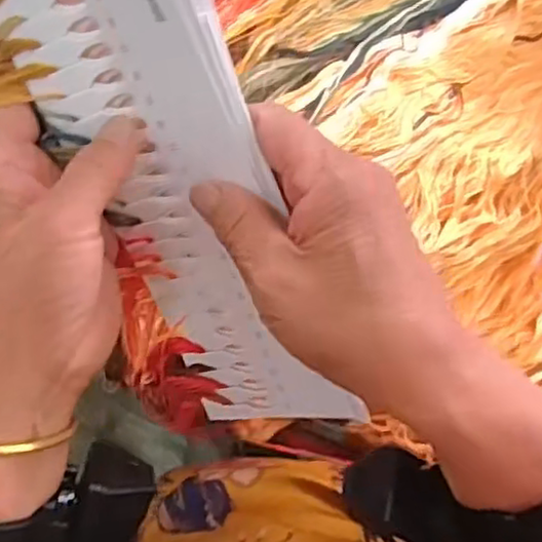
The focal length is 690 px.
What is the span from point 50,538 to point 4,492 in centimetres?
4.0

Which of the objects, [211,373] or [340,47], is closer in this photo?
[211,373]

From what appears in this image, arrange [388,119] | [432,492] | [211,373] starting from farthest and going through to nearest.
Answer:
[388,119]
[211,373]
[432,492]

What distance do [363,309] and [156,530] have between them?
0.181m

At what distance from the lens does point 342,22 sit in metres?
0.568

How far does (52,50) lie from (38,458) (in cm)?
15.7

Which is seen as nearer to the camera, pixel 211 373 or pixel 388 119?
pixel 211 373

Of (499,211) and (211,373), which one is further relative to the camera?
(499,211)

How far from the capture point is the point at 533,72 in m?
0.584

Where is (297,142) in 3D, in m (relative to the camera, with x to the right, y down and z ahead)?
(0.008, -0.047, 0.244)

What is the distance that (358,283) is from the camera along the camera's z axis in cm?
23.6

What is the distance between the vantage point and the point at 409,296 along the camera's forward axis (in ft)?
0.802

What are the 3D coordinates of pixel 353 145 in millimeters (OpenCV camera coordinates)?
(62, -100, 539)

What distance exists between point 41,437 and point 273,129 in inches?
5.67

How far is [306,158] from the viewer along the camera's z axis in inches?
9.48

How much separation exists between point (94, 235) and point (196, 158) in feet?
0.178

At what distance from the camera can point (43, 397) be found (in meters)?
0.250

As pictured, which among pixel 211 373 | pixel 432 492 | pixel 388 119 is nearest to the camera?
pixel 432 492

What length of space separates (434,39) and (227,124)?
38.6 cm

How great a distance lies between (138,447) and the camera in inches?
39.85

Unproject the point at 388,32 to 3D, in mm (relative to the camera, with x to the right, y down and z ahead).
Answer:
(95, -199, 565)

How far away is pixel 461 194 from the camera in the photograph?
1.856 feet

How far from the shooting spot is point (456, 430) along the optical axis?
0.815 feet
